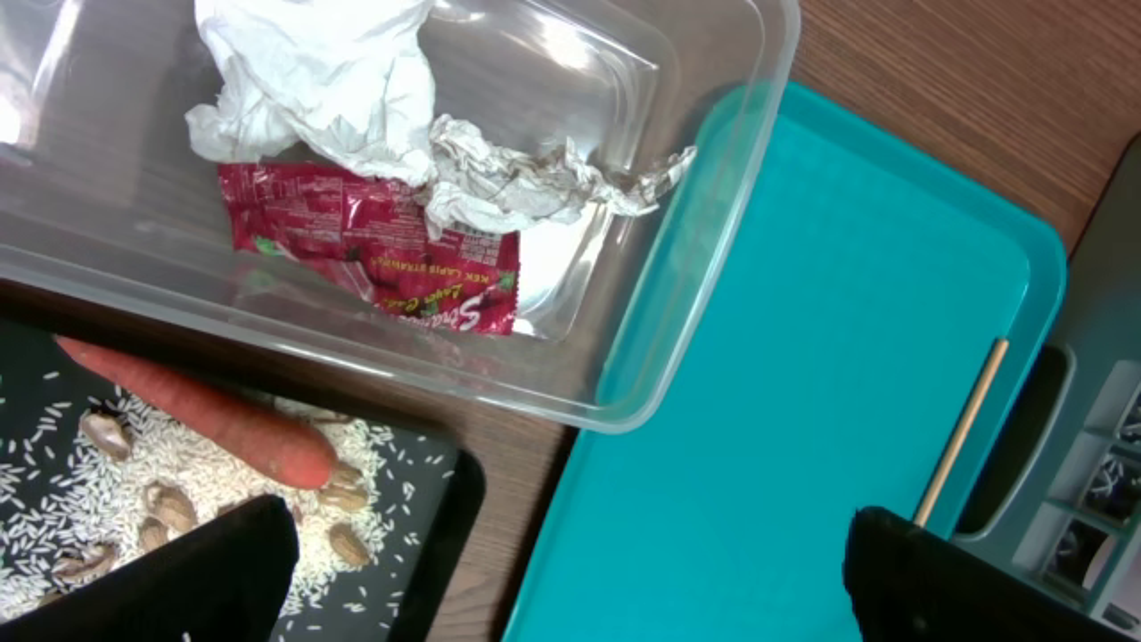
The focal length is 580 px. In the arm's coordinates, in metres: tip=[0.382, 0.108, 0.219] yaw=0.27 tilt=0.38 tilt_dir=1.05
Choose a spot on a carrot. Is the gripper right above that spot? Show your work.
Carrot: at (282, 446)
Going straight down, the gripper lands at: (463, 324)
Error right in the image: about -0.083 m
Error up in the image: about -0.058 m
Image right, in the arm's axes = (cos(yaw), sin(yaw)) = (cos(0.27), sin(0.27)) = (0.964, 0.267)
Image up, in the arm's axes = (-sin(yaw), cos(yaw)) = (-0.267, 0.964)
Move = error right * image right + error up * image up = -0.083 * (0.964, 0.267) + (-0.058) * (-0.267, 0.964) = (-0.065, -0.078) m
New position = tip + move = (0.382, 0.108) + (-0.065, -0.078) = (0.317, 0.030) m
Distance to move = sqrt((-0.065)^2 + (-0.078)^2) = 0.102 m
Lined up (within 0.02 m)? 0.102 >= 0.02, so no
